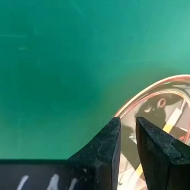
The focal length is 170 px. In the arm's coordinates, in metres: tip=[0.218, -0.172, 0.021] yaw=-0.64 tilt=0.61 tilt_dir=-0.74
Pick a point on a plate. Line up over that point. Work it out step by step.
Plate: pixel (174, 114)
Where the gripper would land: (112, 114)
Offset right in the picture ~ 0.075 m
Offset up in the picture ~ -0.023 m
Picture right, in the arm's axes = (cos(yaw), sin(yaw)) = (cos(-0.64), sin(-0.64)) = (0.802, -0.597)
Picture up, in the arm's axes = (-sin(yaw), cos(yaw)) = (0.597, 0.802)
Move = offset right * picture right + offset up * picture up = 0.075 * (0.802, -0.597) + (-0.023) * (0.597, 0.802) = (0.046, -0.063) m
New position = tip + move = (0.218, -0.172) + (0.046, -0.063) = (0.264, -0.235) m
Length of the move = sqrt(0.046**2 + (-0.063)**2) = 0.078 m
Lined up before moving (within 0.02 m)? 0.078 >= 0.02, so no
